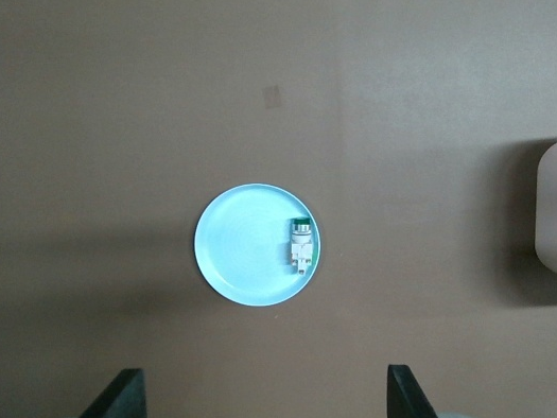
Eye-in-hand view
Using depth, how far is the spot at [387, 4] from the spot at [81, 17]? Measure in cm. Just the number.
42.7
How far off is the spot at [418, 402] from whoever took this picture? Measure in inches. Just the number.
4.6
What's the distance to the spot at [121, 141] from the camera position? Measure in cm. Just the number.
60.8
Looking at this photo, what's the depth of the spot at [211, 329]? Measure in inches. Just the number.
25.3
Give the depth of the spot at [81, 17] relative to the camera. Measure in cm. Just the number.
58.7
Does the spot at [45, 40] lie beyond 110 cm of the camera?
No
